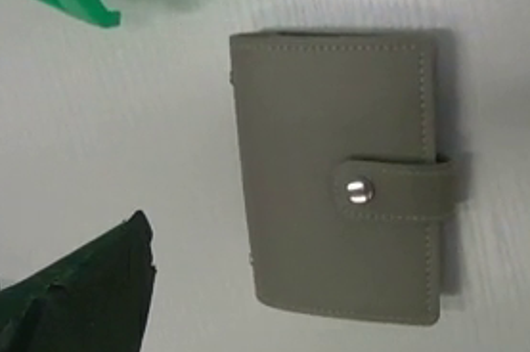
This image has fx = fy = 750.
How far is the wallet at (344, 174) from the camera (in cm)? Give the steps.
True size: about 10.5 cm
Endpoints: (344, 35), (344, 316)
Apparent size = 316 - 35 = 281 px
Distance = focal length * true size / apparent size = 750 * 10.5 / 281 = 28.0 cm
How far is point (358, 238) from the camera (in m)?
0.270
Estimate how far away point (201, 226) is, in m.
0.319
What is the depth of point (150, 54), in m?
0.308
